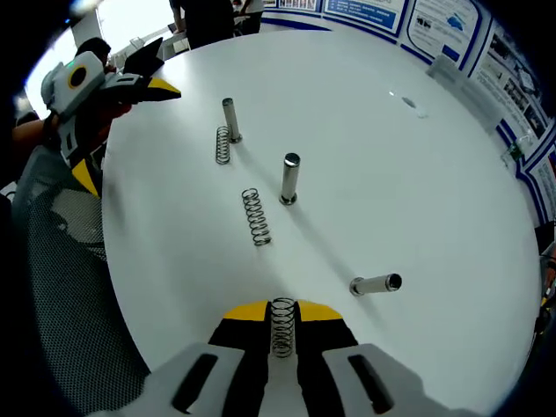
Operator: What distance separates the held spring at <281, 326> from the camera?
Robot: Its depth is about 0.124 meters.
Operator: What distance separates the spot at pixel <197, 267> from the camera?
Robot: Its depth is about 0.147 meters.
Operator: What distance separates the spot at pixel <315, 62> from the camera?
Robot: Its depth is about 0.332 meters.
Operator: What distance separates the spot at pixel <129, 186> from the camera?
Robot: Its depth is about 0.185 meters.
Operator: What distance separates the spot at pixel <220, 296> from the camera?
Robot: Its depth is about 0.137 meters.
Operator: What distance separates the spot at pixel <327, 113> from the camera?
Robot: Its depth is about 0.235 meters.
